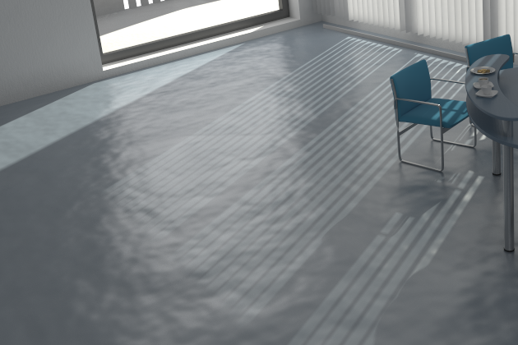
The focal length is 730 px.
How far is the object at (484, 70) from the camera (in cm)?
489.6
